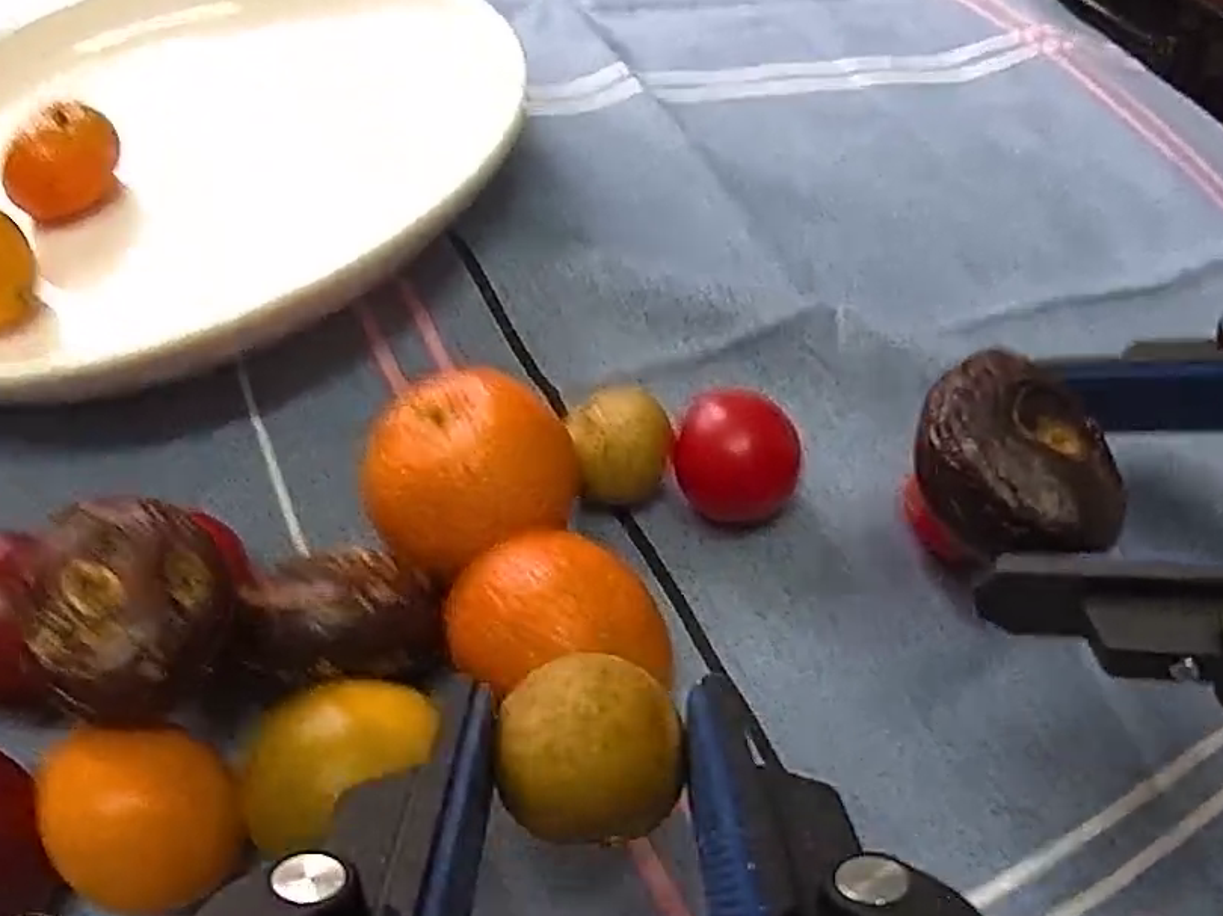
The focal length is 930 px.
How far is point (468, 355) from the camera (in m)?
0.246
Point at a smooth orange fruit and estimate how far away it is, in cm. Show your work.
Location: (468, 461)
Opposite edges: (366, 510), (561, 422)
Size in pixels = √((561 − 366)² + (510 − 422)²) = 214 px
Real size ≈ 4.4 cm
Distance from the camera = focal length × real size ÷ size in pixels = 930 × 4.4 ÷ 214 = 19.1 cm
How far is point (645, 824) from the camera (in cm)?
11.7
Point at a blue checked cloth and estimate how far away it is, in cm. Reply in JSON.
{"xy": [813, 162], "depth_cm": 31.6}
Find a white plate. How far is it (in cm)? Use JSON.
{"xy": [310, 113], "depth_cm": 30.8}
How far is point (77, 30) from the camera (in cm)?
32.0
